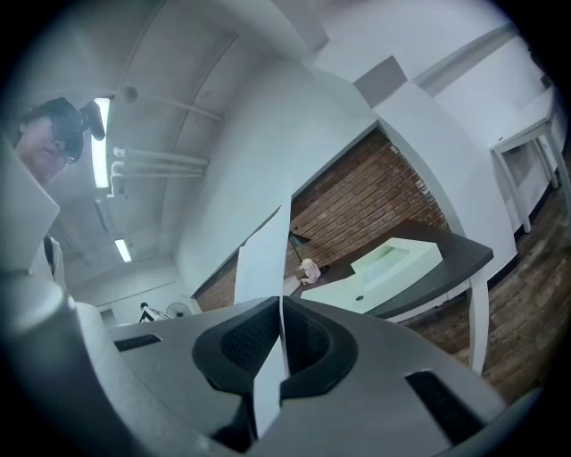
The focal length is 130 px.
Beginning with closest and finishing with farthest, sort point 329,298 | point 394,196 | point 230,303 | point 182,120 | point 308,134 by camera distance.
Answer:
point 329,298 < point 394,196 < point 308,134 < point 182,120 < point 230,303

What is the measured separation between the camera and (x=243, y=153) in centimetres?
135.4

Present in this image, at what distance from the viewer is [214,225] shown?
1.87 m

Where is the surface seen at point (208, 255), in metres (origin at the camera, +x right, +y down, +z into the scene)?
(-1.285, 0.447, 2.151)

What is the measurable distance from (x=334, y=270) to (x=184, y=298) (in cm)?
473.2

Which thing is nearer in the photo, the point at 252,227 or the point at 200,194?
the point at 252,227

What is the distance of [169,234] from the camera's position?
3.01 metres

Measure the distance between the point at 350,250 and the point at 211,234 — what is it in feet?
6.32

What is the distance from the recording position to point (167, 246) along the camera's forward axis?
3.40 metres

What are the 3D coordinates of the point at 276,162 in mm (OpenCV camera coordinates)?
(-57, -615, 1142)

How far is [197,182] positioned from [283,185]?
5.817 ft

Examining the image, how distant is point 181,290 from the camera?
11.617ft

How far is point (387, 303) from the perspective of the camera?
0.914 ft

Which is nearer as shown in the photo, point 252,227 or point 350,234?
point 350,234

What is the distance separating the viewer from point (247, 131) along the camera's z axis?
127.7 cm

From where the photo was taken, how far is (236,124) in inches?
53.47

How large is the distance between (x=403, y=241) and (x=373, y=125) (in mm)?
844
